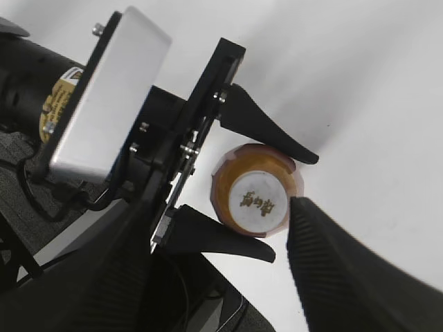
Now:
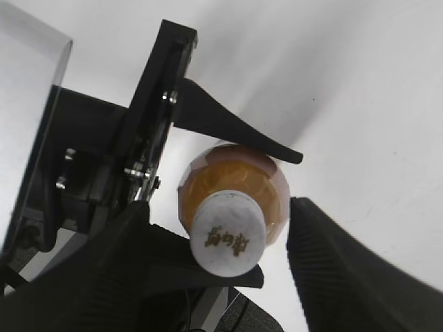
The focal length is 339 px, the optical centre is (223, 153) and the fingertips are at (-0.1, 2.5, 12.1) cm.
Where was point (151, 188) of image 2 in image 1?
[190, 170]
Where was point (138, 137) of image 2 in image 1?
[188, 127]
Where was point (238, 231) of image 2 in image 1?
[267, 197]
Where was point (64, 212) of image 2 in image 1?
[127, 173]
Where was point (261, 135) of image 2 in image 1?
[287, 136]
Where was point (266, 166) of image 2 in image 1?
[288, 163]
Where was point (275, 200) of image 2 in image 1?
[292, 189]
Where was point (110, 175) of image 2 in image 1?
[171, 146]
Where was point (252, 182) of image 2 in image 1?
[277, 171]
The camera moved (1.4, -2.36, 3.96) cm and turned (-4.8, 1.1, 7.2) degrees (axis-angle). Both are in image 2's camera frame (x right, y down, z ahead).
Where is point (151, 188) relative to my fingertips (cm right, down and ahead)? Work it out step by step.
Match in image 1: (190, 170)
Lens distortion: small
Corrected for the turn = (190, 170) rotated by (4.8, -1.1, -7.2) degrees = (184, 146)
Shift in y = 146 - 188 = -42 px
Pixels from centre = 146 - 153 = -7 px
Depth = (focal length × move down - pixels from centre × move ahead) / shift = (339 × (-2.36) - (-7) × 3.96) / (-42) = (-800.04 - (-27.72)) / (-42) = -772.32 / (-42) = 18.4 cm
Right of the camera = (x - centre x) × depth / focal length = (151 - 223) × 18.4 / 339 = -3.9 cm
Down from the camera = (y - centre y) × depth / focal length = (188 - 153) × 18.4 / 339 = 1.9 cm
From the fingertips = (right, down, depth) - fingertips = (-3.9, 1.9, 18.4) - (-0.1, 2.5, 12.1) = (-3.8, -0.6, 6.3) cm
Between the fingers? no
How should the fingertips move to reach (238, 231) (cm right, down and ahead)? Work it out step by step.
Match in image 1: (267, 197)
Lens distortion: small
Corrected for the turn = (267, 197) rotated by (4.8, -1.1, -7.2) degrees = (263, 163)
Shift in y = 163 - 231 = -68 px
Pixels from centre = 163 - 153 = 10 px
Depth = (focal length × move down - pixels from centre × move ahead) / shift = (339 × (-2.36) - 10 × 3.96) / (-68) = (-800.04 - 39.6) / (-68) = -839.64 / (-68) = 12.3 cm
Right of the camera = (x - centre x) × depth / focal length = (238 - 223) × 12.3 / 339 = 0.5 cm
Down from the camera = (y - centre y) × depth / focal length = (231 - 153) × 12.3 / 339 = 2.8 cm
From the fingertips = (right, down, depth) - fingertips = (0.5, 2.8, 12.3) - (-0.1, 2.5, 12.1) = (0.6, 0.3, 0.2) cm
Between the fingers? yes
